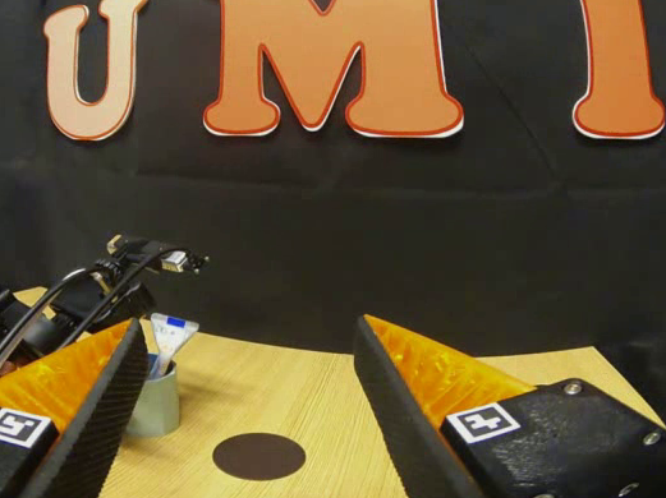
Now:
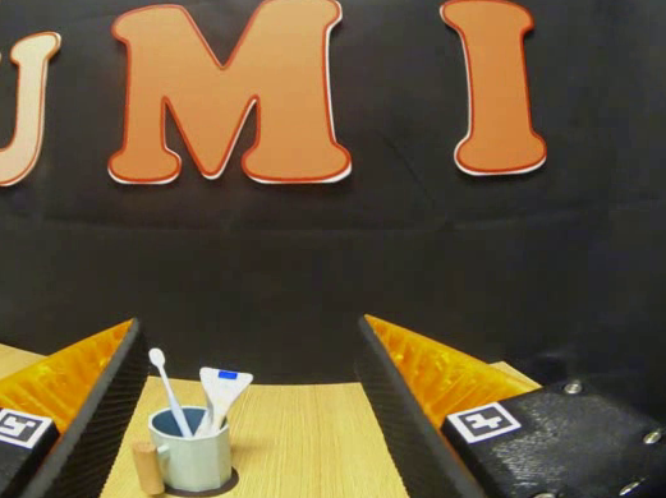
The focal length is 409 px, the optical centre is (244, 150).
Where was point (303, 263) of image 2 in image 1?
[407, 227]
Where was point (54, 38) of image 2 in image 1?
out of view
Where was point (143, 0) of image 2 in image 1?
out of view
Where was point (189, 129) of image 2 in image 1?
[289, 78]
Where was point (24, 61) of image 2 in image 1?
[113, 15]
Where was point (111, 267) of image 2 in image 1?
[205, 225]
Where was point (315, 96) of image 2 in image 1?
[424, 44]
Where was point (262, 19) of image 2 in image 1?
out of view
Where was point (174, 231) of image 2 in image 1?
[273, 188]
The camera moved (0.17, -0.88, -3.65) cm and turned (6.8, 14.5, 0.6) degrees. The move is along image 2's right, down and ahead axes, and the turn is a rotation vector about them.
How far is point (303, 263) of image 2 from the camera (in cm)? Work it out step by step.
Same point in image 1: (407, 227)
Lens distortion: too large to triangulate
Estimated depth ≈ 53.6 cm
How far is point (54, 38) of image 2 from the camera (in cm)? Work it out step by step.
Same point in image 1: out of view, so can't triangulate
Estimated depth ≈ 65.1 cm
